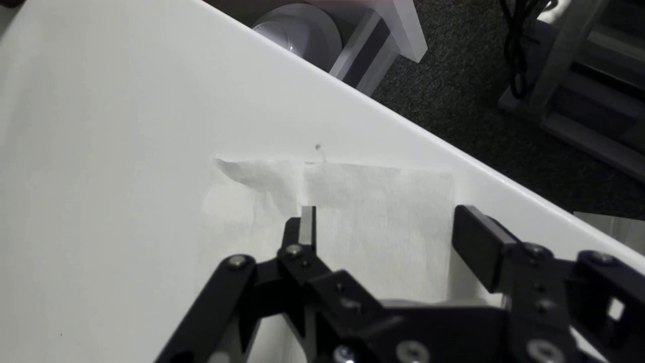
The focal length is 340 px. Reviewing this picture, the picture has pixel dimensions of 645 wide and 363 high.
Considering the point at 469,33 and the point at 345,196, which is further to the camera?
the point at 469,33

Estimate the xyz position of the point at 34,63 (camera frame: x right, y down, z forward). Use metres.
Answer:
(-0.285, -0.118, 0.347)

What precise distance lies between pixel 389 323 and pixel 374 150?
11.8 cm

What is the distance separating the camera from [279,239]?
0.665ft

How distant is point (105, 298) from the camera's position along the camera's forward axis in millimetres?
266

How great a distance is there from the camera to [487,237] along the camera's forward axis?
0.435 feet

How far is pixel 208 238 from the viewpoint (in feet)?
0.743

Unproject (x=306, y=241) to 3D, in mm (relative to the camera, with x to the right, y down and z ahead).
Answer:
(-4, 23, 134)

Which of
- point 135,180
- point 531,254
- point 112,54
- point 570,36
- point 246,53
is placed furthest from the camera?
point 570,36

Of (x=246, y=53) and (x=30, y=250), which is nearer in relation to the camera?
(x=246, y=53)

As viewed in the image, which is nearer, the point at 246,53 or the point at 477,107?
the point at 246,53

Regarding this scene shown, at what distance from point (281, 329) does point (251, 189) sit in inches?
3.33

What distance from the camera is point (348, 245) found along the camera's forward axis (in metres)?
0.185

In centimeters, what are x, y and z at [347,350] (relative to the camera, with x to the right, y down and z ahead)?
(0.7, 3.8, 7.8)

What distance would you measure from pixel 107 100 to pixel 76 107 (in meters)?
0.043

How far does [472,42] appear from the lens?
3.358 ft

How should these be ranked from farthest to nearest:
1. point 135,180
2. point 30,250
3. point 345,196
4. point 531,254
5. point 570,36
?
point 570,36 > point 30,250 > point 135,180 > point 345,196 > point 531,254

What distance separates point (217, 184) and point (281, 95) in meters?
0.073

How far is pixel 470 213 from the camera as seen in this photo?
149 mm

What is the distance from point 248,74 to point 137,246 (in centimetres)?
15.0

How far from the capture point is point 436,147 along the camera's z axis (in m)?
0.173

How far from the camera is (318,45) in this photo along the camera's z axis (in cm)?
41.2

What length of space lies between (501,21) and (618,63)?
1.294 feet
